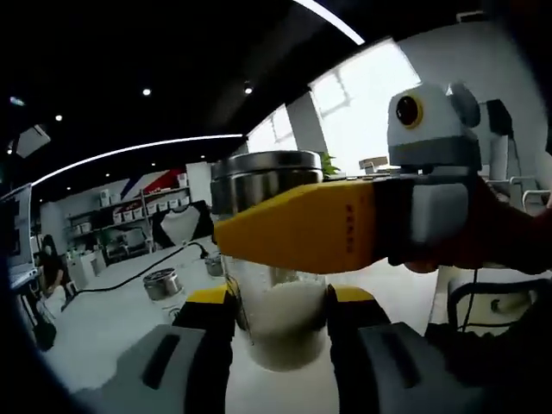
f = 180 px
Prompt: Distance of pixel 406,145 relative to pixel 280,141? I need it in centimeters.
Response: Approximately 364 centimeters.

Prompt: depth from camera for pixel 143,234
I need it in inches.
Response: Approximately 134 inches.

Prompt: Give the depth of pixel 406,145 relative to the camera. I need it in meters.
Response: Approximately 0.10 meters.

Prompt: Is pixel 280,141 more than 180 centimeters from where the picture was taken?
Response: Yes.

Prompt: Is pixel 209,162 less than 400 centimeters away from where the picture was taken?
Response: No.

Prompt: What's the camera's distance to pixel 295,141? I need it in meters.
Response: Approximately 3.11 meters.

